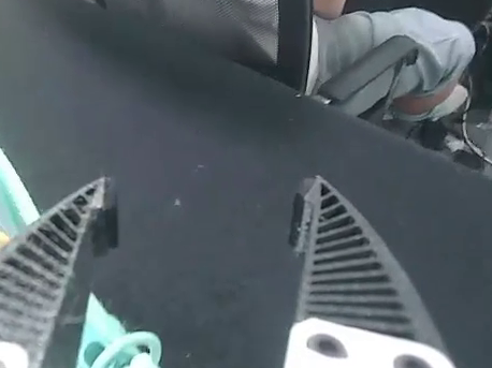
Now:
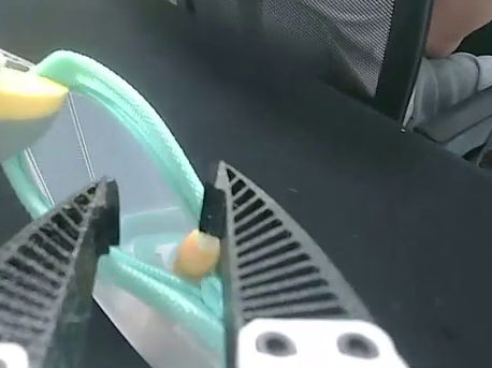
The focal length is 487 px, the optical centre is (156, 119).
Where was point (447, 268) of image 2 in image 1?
hidden
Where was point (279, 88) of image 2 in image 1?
[183, 68]
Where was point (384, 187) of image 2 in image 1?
[280, 147]
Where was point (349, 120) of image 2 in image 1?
[247, 90]
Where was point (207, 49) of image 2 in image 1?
[112, 38]
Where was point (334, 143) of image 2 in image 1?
[235, 113]
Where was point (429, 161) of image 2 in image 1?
[318, 118]
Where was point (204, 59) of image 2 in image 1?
[110, 48]
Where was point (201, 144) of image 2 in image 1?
[112, 131]
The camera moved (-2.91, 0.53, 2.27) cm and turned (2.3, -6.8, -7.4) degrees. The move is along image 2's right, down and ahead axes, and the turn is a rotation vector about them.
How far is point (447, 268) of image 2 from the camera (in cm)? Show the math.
In image 1: hidden, so can't triangulate
Depth ≈ 35.7 cm
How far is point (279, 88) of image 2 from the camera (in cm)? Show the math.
In image 1: (183, 68)
Lens distortion: small
With the camera's turn undone = (183, 68) rotated by (-2.3, 6.8, 7.4) degrees = (246, 95)
Parallax in x = 246 - 279 = -33 px
Pixels from centre = 246 - 156 = 90 px
Depth = (focal length * move right - pixels from centre * move ahead) / parallax = (487 * (-2.91) - 90 * 2.27) / (-33) = (-1417.17 - 204.3) / (-33) = -1621.47 / (-33) = 49.1 cm
